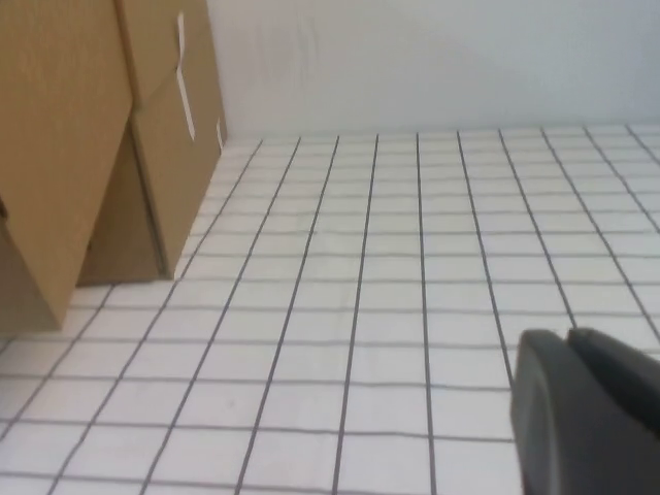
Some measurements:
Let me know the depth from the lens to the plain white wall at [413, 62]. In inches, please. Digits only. 28.3
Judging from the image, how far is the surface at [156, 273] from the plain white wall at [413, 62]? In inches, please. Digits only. 15.9
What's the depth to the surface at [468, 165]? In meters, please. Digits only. 0.669
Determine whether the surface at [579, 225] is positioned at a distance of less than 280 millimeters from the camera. No.
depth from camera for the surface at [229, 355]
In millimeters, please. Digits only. 410
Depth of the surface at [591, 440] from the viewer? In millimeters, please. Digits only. 77
